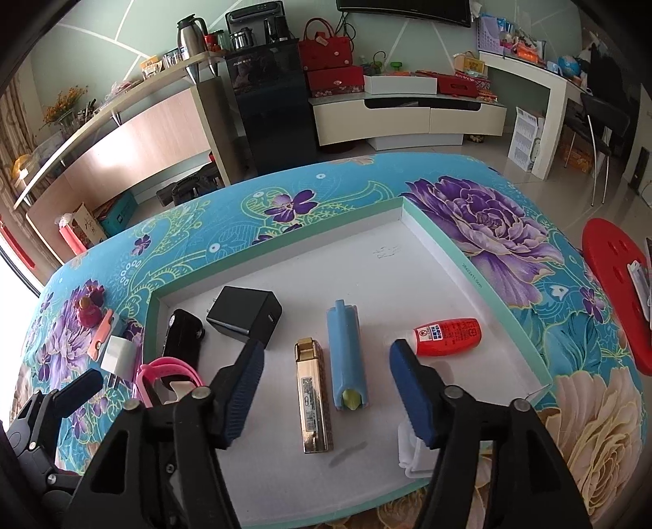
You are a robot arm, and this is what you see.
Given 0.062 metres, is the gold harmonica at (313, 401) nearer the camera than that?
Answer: No.
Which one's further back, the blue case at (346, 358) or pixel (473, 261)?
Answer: Pixel (473, 261).
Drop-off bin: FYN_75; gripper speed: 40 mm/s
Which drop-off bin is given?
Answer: The drop-off bin is FYN_75.
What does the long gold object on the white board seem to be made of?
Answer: It seems to be made of shiny metal.
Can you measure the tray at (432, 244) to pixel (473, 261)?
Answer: 0.048 metres.
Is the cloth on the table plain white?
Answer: No, it isn't.
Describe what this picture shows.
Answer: A robot gripper reaches over a white board with a green edge that holds several small items, on a table with a blue floral cloth in a furnished room.
